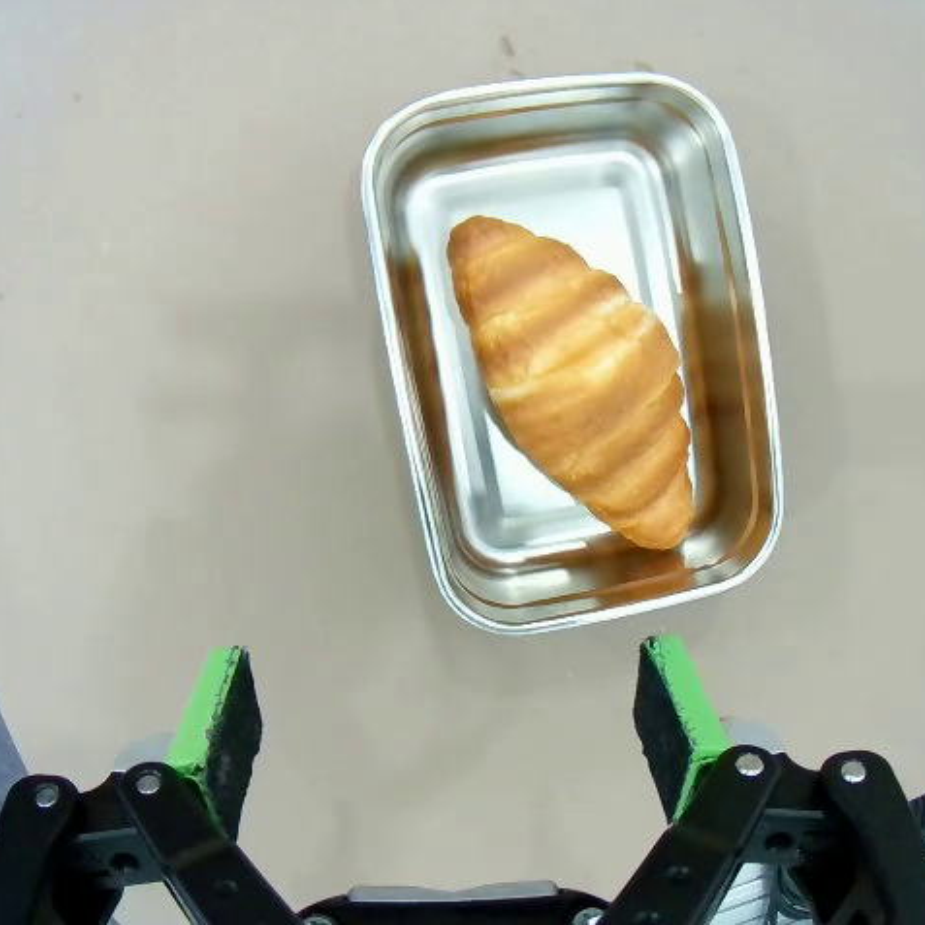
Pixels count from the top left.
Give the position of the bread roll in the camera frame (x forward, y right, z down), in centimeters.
(25.0, 3.3, -3.9)

